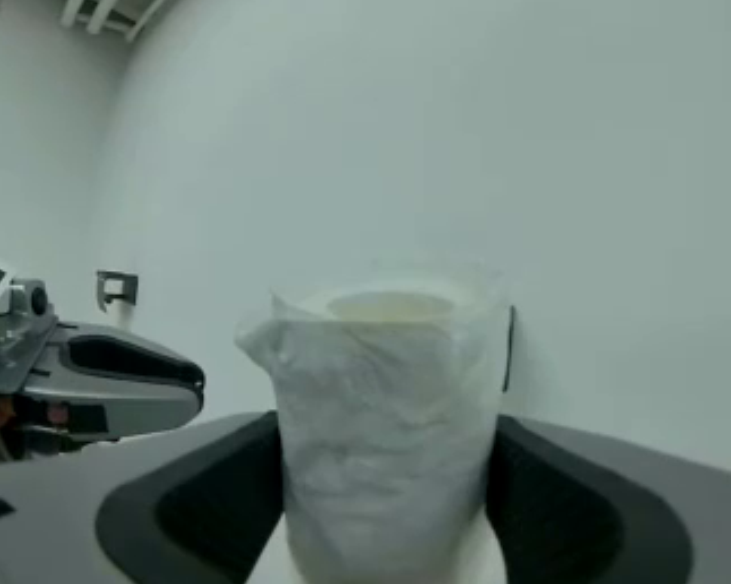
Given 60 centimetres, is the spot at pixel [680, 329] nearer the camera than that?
Yes
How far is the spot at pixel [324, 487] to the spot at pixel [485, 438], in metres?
Estimated: 0.051 metres.
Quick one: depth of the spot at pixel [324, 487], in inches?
About 3.9 inches from the camera.
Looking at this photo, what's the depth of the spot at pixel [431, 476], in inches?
3.8 inches.
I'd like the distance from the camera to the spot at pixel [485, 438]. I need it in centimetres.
Approximately 10.0 centimetres.
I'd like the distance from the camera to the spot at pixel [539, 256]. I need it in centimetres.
34.9 centimetres from the camera.
